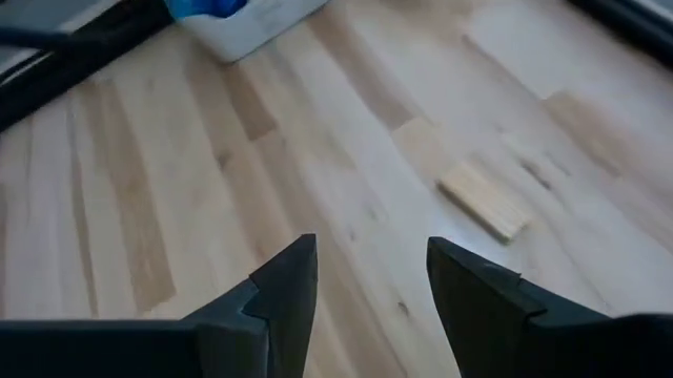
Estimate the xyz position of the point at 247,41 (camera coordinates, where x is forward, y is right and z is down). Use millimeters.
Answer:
(423, -116, -188)

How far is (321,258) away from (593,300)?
0.211m

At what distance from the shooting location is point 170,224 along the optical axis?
1.217ft

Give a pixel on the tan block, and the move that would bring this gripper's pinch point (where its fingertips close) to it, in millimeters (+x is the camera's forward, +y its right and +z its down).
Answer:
(484, 200), offset (181, 112, -11)

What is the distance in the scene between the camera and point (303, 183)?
13.60 inches

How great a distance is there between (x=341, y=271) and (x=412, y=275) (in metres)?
0.062

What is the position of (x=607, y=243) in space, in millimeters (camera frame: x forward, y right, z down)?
(253, 200, 39)

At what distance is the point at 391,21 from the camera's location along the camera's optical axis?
0.398m

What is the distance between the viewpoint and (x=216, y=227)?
0.354 metres

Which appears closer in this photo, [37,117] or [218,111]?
[218,111]

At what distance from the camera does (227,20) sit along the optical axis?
38.7 cm

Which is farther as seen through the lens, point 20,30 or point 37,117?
point 37,117

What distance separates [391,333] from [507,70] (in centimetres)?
26.9

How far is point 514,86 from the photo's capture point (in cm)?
32.3

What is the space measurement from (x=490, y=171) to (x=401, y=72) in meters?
0.146

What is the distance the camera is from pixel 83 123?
484 mm

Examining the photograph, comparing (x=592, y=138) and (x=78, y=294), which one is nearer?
(x=592, y=138)

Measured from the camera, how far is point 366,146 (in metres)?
0.342
